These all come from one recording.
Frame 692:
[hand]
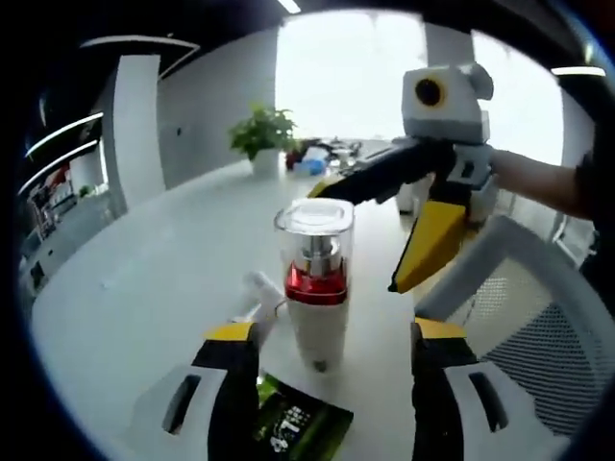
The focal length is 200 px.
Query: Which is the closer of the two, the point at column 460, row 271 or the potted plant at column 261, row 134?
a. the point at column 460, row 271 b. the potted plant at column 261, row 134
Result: a
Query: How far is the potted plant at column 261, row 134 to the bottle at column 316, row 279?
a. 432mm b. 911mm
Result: b
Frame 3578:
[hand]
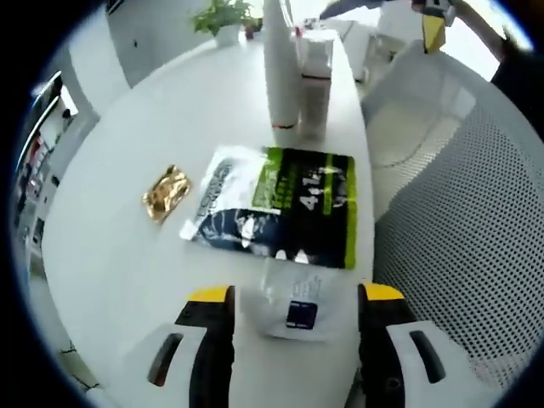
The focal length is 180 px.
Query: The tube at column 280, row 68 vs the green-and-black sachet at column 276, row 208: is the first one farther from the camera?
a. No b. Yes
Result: a
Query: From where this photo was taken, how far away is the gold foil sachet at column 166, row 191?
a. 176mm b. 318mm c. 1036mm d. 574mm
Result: a
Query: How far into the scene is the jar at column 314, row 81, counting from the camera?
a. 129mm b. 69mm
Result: a
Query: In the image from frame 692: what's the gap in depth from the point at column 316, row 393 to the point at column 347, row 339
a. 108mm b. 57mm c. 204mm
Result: b
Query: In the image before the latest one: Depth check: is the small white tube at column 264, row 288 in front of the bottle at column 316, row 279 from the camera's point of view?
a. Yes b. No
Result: b
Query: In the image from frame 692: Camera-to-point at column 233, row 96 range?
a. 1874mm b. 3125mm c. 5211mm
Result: a
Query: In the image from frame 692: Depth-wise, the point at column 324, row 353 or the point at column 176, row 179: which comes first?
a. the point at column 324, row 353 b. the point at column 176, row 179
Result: a
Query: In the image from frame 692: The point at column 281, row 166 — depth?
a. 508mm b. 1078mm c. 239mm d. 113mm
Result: b
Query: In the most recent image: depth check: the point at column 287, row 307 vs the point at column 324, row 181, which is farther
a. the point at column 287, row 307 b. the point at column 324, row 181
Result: b
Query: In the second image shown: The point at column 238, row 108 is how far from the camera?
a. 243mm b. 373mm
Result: a
